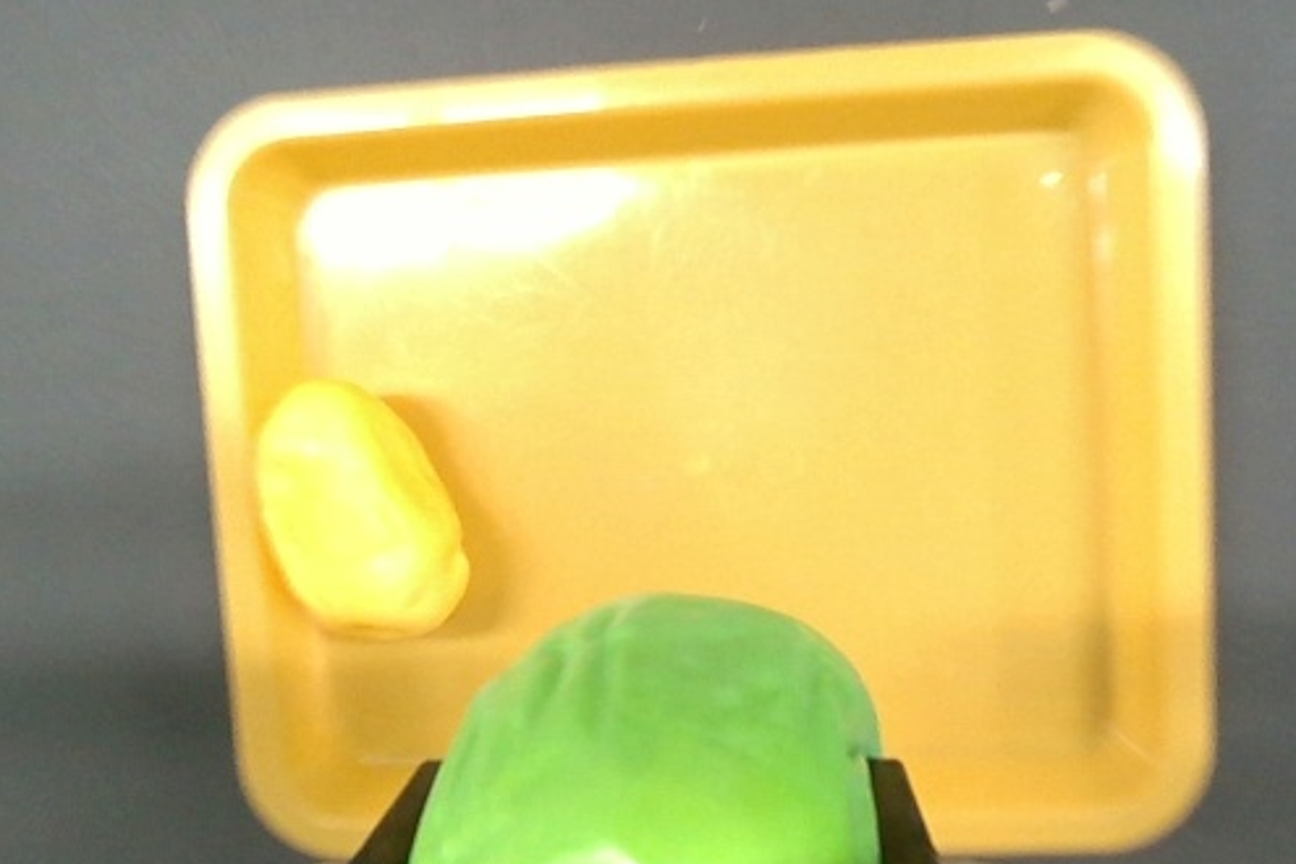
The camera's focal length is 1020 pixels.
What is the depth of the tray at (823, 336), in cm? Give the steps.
Real span ≈ 33.5 cm
Edge pixels: (209, 466), (1209, 438)
Apparent span = √((1209 - 209)² + (466 - 438)²) = 1000 px
Depth = focal length · real span / apparent span = 1020 · 33.5 / 1000 = 34.2 cm
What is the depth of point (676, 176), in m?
0.356
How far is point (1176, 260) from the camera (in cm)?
31.6
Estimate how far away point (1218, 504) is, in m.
0.349
